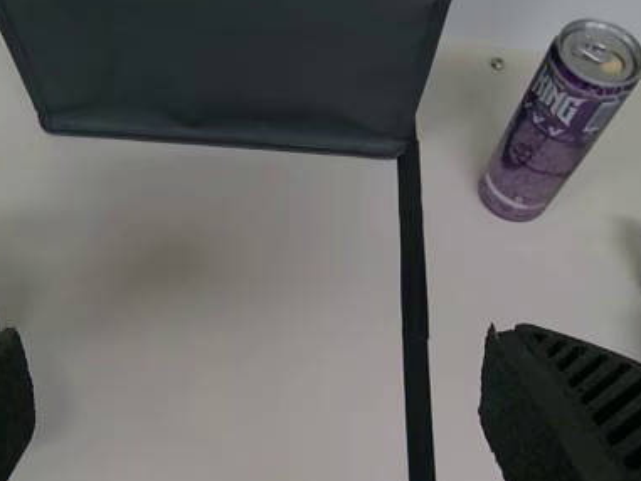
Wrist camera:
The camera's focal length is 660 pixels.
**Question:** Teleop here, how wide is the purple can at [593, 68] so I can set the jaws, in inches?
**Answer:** 2.1 in

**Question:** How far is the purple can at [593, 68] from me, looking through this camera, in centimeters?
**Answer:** 39.7 cm

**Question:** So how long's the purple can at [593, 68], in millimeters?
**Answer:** 153 mm

